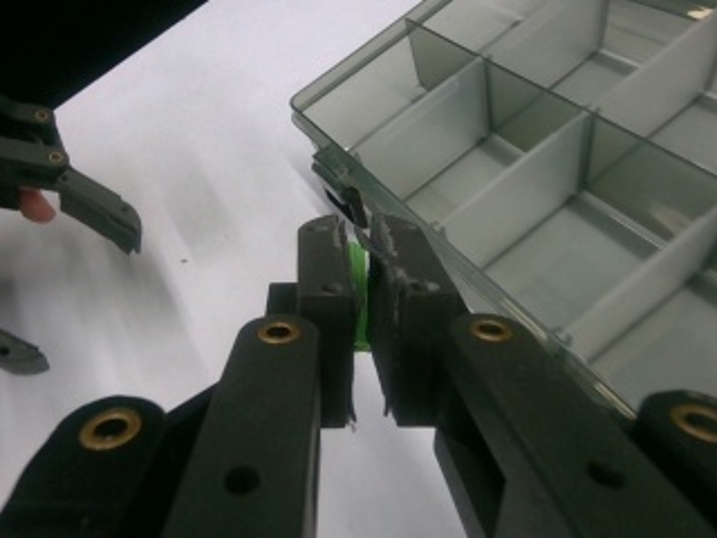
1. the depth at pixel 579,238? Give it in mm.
185 mm
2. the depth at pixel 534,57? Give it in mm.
204 mm
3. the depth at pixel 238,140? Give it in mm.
273 mm
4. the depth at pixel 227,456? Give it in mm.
50 mm
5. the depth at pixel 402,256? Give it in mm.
89 mm
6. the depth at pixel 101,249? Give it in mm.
261 mm
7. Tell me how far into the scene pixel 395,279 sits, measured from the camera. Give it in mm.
83 mm
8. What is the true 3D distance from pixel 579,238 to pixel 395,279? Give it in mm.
127 mm
